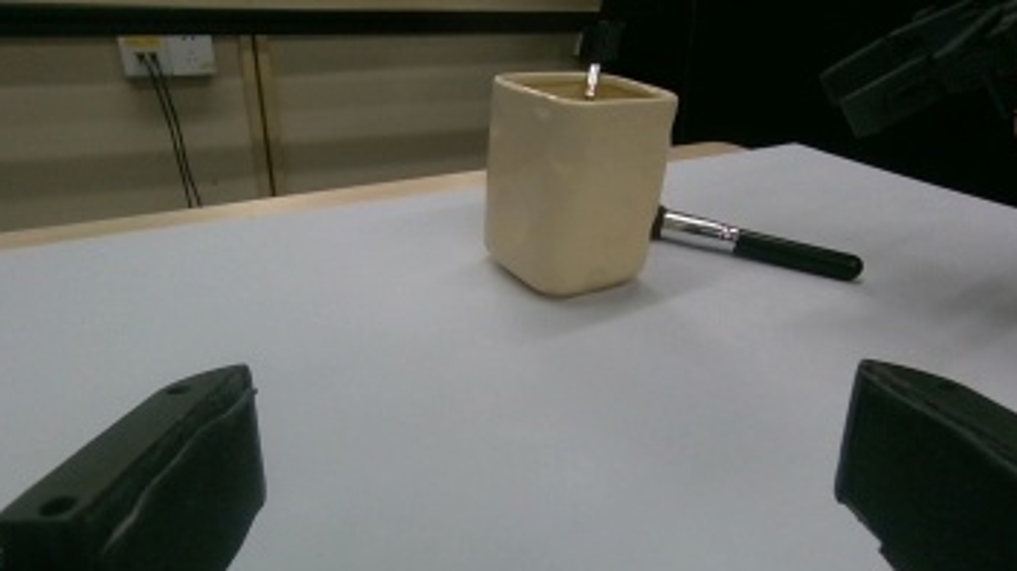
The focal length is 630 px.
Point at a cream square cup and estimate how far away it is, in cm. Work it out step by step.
Location: (578, 152)
Edge pixels: (567, 293), (585, 96)
Span in the image = √((585 − 567)² + (293 − 96)²) = 198 px
True span ≈ 10.3 cm
Distance from the camera = focal length × true span ÷ span in the image = 630 × 10.3 ÷ 198 = 32.8 cm
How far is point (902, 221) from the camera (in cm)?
50.5
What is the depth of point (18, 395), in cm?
26.5
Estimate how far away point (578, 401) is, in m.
0.281
